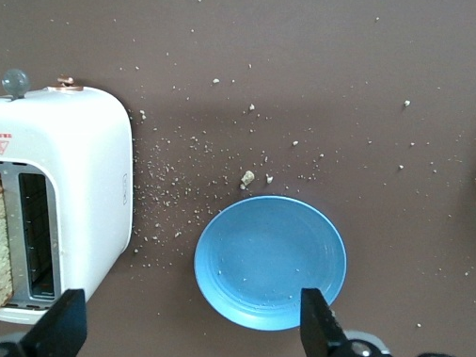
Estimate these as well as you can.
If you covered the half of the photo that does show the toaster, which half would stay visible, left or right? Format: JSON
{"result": "right"}
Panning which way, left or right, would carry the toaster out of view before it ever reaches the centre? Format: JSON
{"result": "right"}
